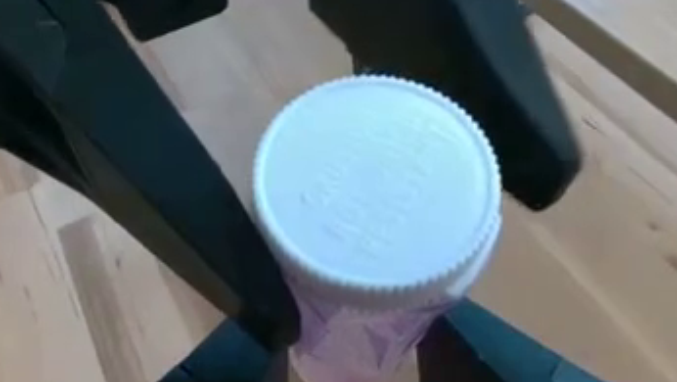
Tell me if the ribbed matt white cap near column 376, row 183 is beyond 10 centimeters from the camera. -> no
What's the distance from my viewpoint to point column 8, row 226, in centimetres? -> 34.9 centimeters
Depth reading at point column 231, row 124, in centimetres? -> 39.0 centimeters
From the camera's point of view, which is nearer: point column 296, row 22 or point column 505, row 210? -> point column 505, row 210
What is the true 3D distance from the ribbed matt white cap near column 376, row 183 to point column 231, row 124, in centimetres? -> 33.2 centimeters
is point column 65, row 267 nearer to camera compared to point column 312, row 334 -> no
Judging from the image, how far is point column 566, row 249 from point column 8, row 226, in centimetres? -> 30.3 centimeters
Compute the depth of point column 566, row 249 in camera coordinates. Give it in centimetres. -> 32.4 centimeters
